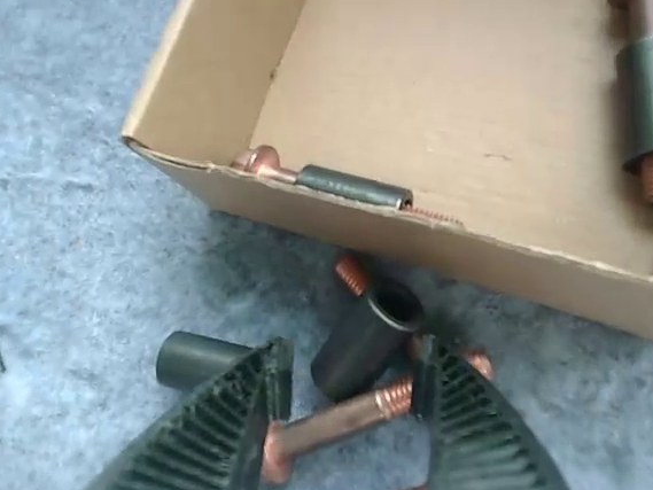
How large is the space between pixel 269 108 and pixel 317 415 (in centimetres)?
10.9

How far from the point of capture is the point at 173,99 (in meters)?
0.150

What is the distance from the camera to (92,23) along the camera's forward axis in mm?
233

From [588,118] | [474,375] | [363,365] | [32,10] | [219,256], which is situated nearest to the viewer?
[474,375]

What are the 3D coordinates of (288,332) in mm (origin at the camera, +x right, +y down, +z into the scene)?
(-12, 28, 164)

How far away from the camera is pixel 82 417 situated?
0.176 metres

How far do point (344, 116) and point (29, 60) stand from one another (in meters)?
0.158

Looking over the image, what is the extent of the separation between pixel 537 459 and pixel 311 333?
8.7 centimetres

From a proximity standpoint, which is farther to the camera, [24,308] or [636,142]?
[24,308]

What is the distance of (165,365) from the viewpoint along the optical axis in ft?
0.511

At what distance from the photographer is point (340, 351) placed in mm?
137

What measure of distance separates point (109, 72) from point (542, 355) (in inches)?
7.82

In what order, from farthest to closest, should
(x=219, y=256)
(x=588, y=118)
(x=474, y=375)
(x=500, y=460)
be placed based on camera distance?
(x=219, y=256), (x=588, y=118), (x=474, y=375), (x=500, y=460)

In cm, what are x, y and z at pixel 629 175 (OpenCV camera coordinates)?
(8.7, -2.0, 14.7)

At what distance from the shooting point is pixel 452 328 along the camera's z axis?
0.150 meters

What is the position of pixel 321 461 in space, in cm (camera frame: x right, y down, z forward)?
(-0.1, 6.3, 15.0)

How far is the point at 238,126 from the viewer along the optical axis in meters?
0.179

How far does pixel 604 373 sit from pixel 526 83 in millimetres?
90

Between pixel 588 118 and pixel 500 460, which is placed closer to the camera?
pixel 500 460

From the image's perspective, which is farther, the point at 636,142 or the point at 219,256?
the point at 219,256

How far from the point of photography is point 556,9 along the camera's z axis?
0.168m

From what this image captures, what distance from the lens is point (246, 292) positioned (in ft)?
0.567

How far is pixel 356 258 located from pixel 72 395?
0.359 feet
